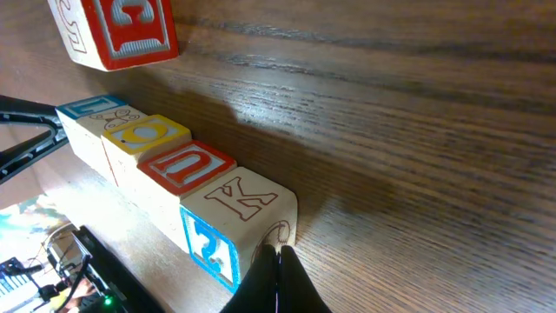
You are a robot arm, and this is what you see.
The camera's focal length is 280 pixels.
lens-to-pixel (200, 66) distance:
10.8 cm.
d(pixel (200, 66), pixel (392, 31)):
7.2 cm.
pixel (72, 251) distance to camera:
188.2 cm.
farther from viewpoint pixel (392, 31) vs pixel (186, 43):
Pixel (186, 43).
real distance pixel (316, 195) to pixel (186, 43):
7.5 cm.
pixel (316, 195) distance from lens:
9.6 cm.
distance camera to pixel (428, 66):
5.9 cm.
